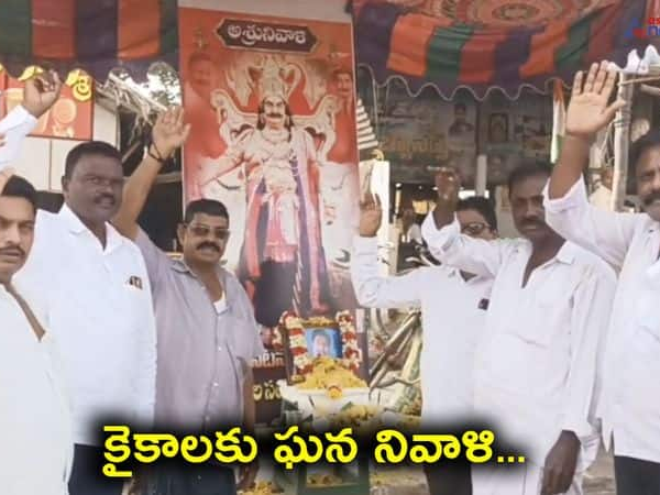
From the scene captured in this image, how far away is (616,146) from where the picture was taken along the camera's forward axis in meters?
7.76

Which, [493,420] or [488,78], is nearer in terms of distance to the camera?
[493,420]

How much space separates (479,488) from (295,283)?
4.57 feet

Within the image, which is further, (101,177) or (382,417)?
(382,417)

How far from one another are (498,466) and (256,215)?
1.74m

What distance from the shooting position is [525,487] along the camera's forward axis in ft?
12.1

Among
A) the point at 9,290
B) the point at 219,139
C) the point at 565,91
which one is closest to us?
the point at 9,290

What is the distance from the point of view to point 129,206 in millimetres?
3824

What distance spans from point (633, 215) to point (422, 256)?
2.51 meters

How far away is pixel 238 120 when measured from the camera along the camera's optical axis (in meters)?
4.31

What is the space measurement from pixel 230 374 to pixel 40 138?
238 cm

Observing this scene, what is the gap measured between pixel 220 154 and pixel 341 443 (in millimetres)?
1723

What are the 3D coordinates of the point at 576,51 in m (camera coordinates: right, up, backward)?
(1.38, 1.10, -4.64)

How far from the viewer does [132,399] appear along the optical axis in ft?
11.6

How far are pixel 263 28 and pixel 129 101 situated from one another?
1.72 metres

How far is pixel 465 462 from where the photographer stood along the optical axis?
4.11m

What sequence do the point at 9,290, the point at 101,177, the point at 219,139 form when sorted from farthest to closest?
the point at 219,139 > the point at 101,177 > the point at 9,290

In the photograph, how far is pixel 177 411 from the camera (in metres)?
3.81

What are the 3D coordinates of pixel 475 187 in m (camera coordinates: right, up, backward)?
(1.08, 0.45, -6.15)

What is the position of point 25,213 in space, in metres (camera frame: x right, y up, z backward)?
(-1.06, 0.12, -2.86)

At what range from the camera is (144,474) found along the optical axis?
3803mm

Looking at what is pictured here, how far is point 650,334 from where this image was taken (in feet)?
10.2

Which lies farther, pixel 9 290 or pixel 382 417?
pixel 382 417
